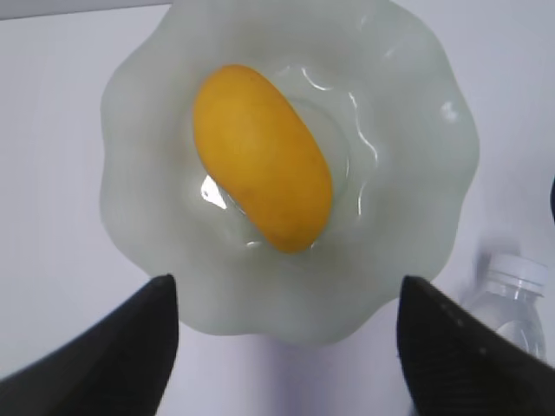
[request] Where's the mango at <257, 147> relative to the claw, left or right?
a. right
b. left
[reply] b
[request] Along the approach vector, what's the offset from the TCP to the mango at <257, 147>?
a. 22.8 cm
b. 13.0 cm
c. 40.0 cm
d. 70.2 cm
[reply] b
